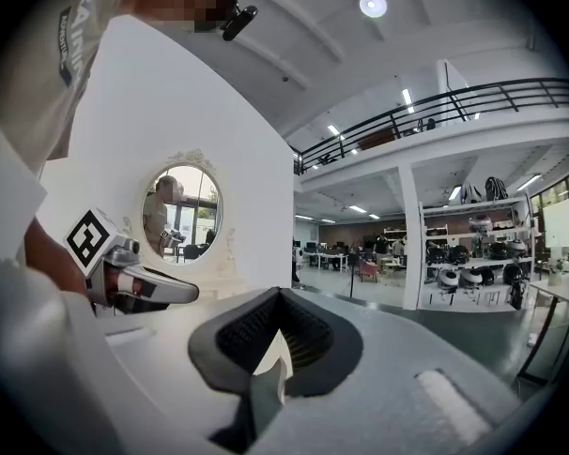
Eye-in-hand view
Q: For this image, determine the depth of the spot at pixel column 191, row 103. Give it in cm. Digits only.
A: 61.4
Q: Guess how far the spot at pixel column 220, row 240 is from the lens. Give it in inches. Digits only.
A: 30.5
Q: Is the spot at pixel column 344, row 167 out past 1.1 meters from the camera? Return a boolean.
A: true
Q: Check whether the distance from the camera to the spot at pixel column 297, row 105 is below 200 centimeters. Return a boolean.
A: false
